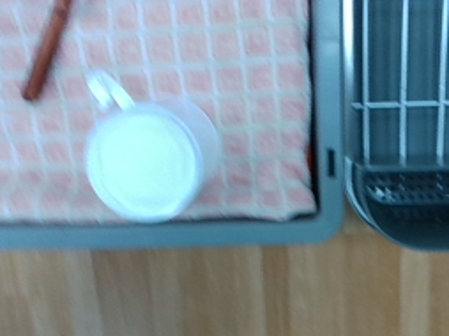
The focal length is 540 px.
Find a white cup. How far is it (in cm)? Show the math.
Pixel: (154, 154)
Opposite edges: (89, 136), (208, 177)
Size in the image = √((208 − 89)² + (177 − 136)²) = 126 px
True size ≈ 7.3 cm
Depth = focal length × true size ÷ size in the image = 540 × 7.3 ÷ 126 = 31.3 cm
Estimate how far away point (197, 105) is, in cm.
38.9
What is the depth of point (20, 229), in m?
0.386
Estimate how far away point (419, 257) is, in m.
0.516
